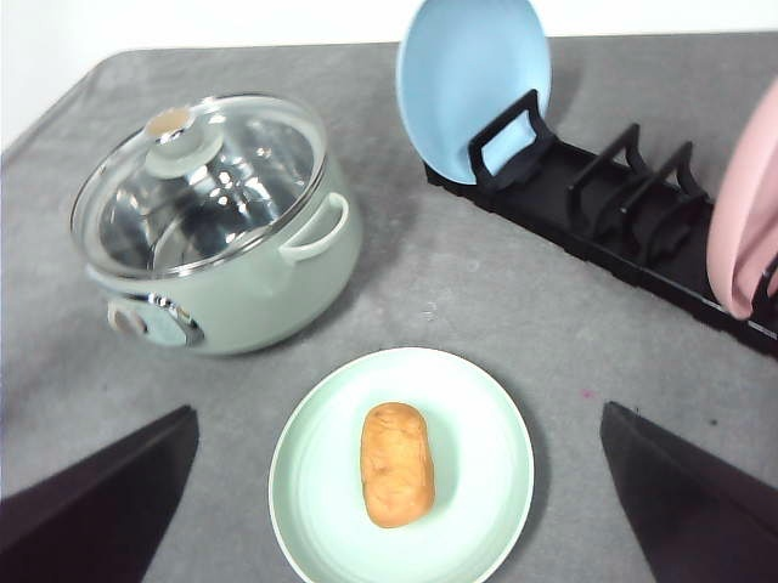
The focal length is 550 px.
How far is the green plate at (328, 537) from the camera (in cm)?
41.8
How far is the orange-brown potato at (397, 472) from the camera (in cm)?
38.5
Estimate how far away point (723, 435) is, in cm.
40.4
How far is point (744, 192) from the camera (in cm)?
33.4
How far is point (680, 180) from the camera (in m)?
0.51
